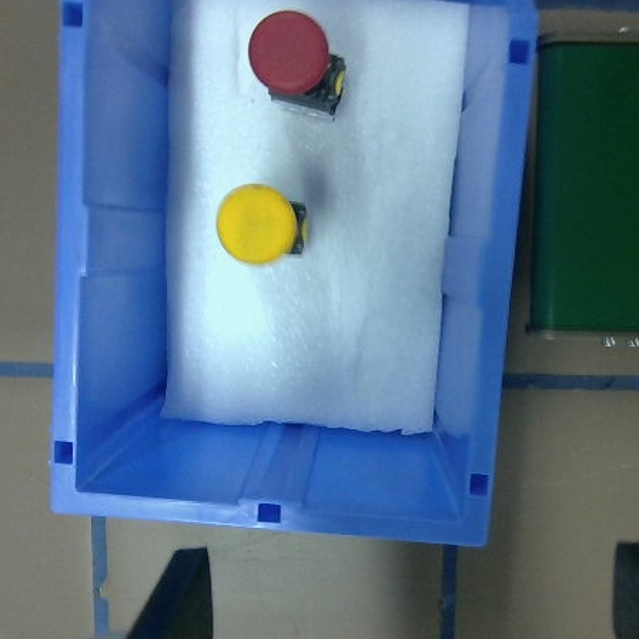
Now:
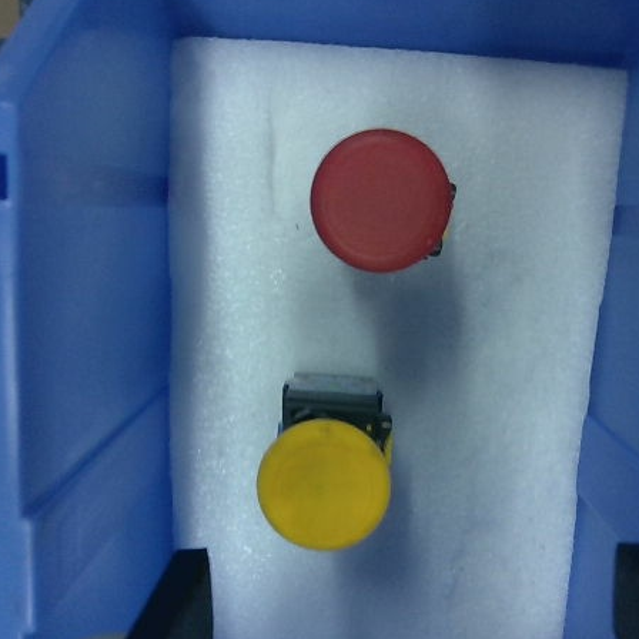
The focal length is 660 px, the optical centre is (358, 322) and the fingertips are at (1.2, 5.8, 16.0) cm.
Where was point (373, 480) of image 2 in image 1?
[285, 217]
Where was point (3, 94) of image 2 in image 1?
out of view
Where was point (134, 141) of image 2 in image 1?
[149, 34]
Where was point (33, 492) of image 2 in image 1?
[88, 196]
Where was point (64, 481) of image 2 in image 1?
[104, 206]
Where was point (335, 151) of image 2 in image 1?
[262, 22]
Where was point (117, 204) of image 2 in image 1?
[137, 66]
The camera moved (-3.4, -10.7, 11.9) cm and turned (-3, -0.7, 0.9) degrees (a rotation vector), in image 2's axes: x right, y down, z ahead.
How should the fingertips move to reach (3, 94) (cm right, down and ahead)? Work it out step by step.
Match in image 1: out of view, so can't triangulate
Estimated depth ≈ 14.6 cm
Right of the camera = (x - centre x) · depth / focal length = (3 - 358) · 14.6 / 660 = -7.9 cm
Down from the camera = (y - centre y) · depth / focal length = (94 - 322) · 14.6 / 660 = -5.0 cm
Offset = (right, down, depth) - fingertips = (-7.9, -5.0, 14.6) - (1.2, 5.8, 16.0) = (-9.1, -10.8, -1.4) cm
Is that point where the fingertips would close? no
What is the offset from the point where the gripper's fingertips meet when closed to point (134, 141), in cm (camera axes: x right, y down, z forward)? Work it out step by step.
Match in image 1: (149, 34)
Lens distortion: small
Without the rotation = (149, 34) rotated by (3, 0.7, -0.9) degrees = (148, -4)
Parallax in y = -4 - 141 = -145 px
Pixels from centre = -4 - 322 = -326 px
Depth = (focal length · move down - pixels from centre · move ahead) / parallax = (660 · (-10.7) - (-326) · 11.9) / (-145) = (-7062 - (-3879.4)) / (-145) = -3182.6 / (-145) = 21.9 cm
Right of the camera = (x - centre x) · depth / focal length = (134 - 358) · 21.9 / 660 = -7.4 cm
Down from the camera = (y - centre y) · depth / focal length = (141 - 322) · 21.9 / 660 = -6.0 cm
Offset = (right, down, depth) - fingertips = (-7.4, -6.0, 21.9) - (1.2, 5.8, 16.0) = (-8.6, -11.8, 5.9) cm
Is that point where the fingertips would close? no
